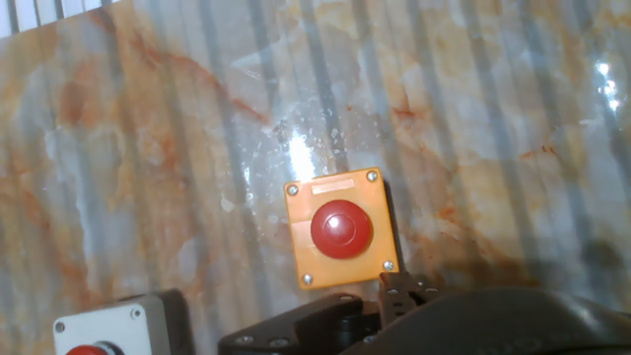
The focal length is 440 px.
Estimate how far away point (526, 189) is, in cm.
37.0
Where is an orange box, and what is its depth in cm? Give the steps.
Pixel: (341, 230)
Opposite edges: (331, 175), (350, 282)
Size in pixels = √((350 - 331)² + (282 - 175)²) = 109 px
Physical size ≈ 7.7 cm
Distance = focal length · physical size / size in pixels = 440 · 7.7 / 109 = 31.1 cm
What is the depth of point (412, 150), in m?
0.381
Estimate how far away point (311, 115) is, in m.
0.391
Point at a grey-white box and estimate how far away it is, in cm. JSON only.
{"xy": [112, 330], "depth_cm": 32.1}
